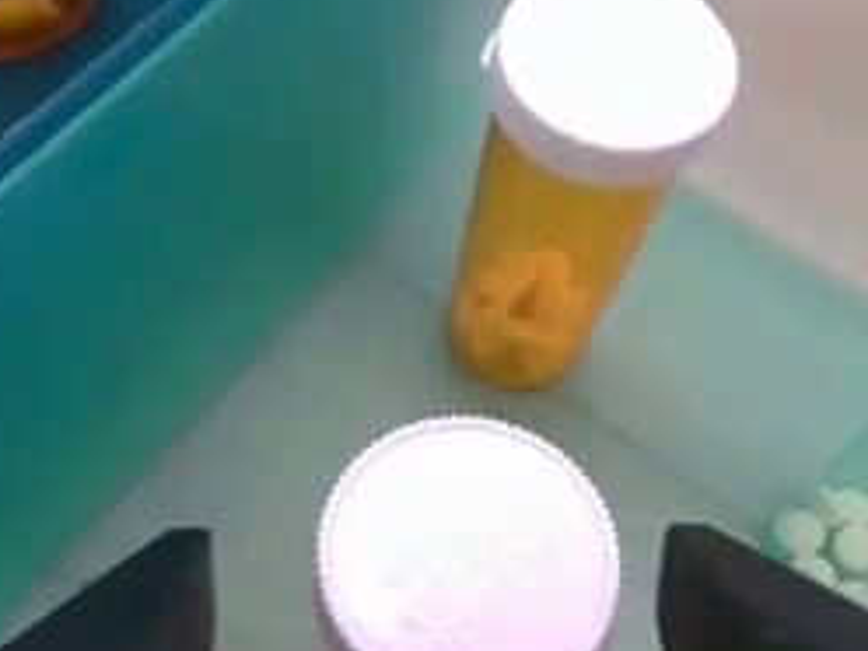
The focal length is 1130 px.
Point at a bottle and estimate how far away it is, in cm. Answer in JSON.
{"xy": [463, 589], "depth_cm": 9.8}
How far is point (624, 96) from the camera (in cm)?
12.5
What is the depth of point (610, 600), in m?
0.10
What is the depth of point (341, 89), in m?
0.15
